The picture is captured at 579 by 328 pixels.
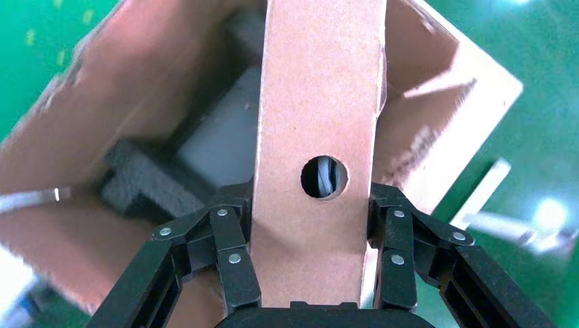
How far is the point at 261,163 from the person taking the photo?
0.407 feet

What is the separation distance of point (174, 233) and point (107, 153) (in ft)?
1.202

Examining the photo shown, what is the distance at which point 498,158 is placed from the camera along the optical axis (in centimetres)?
55.6

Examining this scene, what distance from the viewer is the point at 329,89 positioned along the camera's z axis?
4.88 inches

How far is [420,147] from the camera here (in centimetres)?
31.6

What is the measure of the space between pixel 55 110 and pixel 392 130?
1.213ft

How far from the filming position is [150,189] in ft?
1.362

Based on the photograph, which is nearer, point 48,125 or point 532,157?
point 48,125

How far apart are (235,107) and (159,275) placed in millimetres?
458

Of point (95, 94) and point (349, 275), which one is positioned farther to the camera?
point (95, 94)

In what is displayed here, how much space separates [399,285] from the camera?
0.269 ft

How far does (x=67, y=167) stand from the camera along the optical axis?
35.4 centimetres

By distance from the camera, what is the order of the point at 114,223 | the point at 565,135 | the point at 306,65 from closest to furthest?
the point at 306,65 < the point at 114,223 < the point at 565,135

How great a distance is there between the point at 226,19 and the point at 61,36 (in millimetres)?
276

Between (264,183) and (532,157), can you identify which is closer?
(264,183)

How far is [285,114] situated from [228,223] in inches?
1.94

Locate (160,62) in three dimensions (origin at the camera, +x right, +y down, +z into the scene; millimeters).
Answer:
(-161, -129, 365)

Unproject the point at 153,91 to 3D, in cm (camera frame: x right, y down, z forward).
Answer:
(-18.4, -10.0, 39.4)

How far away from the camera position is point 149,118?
429 mm

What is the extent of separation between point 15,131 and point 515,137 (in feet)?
2.390

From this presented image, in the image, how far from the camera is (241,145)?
52.7 cm

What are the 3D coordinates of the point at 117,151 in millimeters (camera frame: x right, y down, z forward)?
(-238, -22, 406)

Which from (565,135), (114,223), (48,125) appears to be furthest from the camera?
(565,135)
